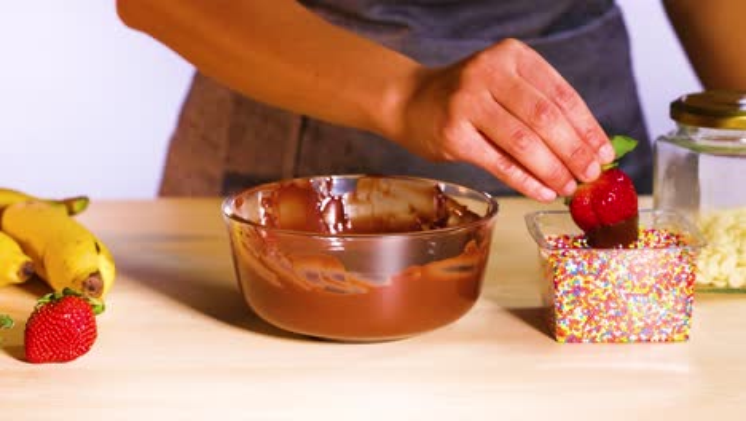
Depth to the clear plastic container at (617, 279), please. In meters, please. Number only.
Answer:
1.105
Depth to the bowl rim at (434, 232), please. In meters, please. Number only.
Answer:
1.088
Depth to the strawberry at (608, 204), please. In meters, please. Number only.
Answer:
1.108
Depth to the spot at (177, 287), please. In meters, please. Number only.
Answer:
1.228
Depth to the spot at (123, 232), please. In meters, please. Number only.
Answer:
1.365
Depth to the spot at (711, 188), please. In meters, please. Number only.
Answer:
1.207
